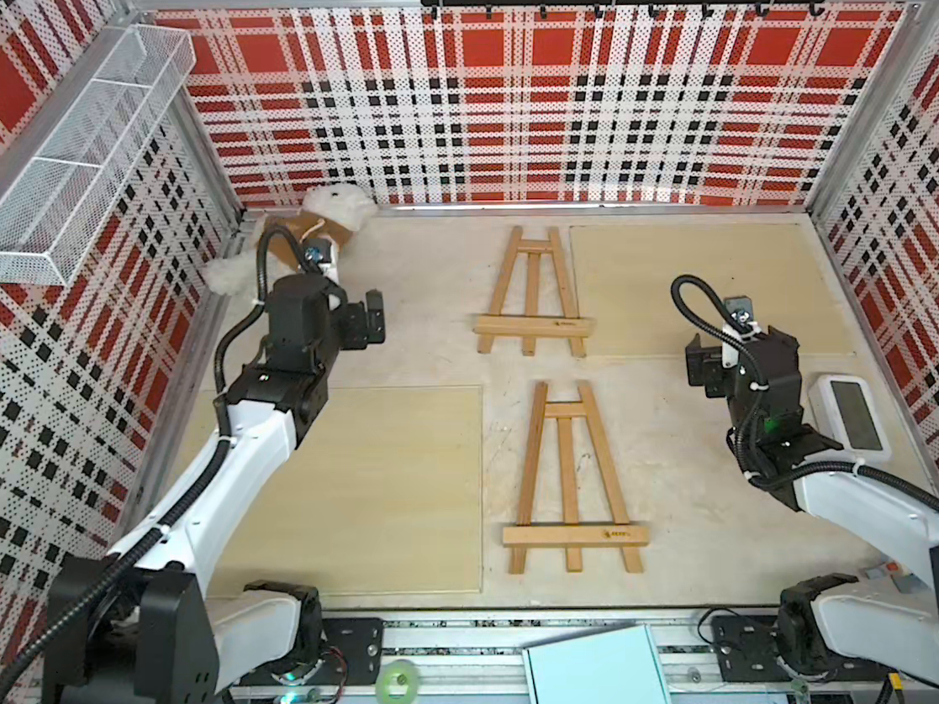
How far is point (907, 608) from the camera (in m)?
0.541
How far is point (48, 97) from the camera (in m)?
0.775
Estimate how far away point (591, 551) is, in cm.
81.8
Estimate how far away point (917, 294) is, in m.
0.986
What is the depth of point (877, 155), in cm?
109.2
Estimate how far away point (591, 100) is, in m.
1.103
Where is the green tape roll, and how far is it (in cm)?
(404, 668), 74.1 cm
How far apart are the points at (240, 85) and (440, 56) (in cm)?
34.9
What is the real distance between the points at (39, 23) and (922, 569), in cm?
109.1
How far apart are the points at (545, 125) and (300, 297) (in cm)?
66.3
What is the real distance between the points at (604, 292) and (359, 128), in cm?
54.1
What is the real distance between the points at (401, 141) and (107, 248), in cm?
51.8
